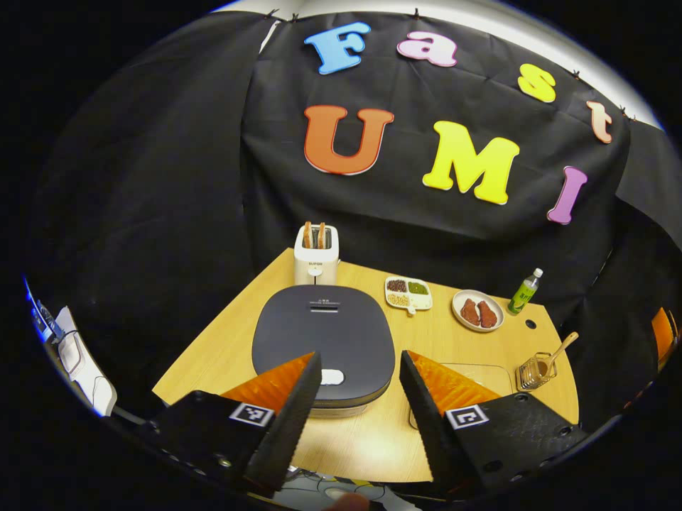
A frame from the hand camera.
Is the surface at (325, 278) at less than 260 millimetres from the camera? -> Nope
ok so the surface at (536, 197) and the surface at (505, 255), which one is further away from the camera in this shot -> The surface at (505, 255)
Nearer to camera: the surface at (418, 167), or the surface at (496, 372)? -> The surface at (496, 372)
